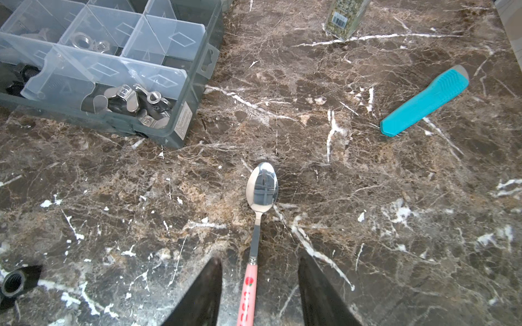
<question>Which half of the photo should I crop off to keep the part of the grey organizer box @ [164, 36], left or right?</question>
<answer>right</answer>
<question>To tow the grey organizer box @ [164, 36] toward the nearer side edge of the picture, do you pull it right?</question>
<answer>no</answer>
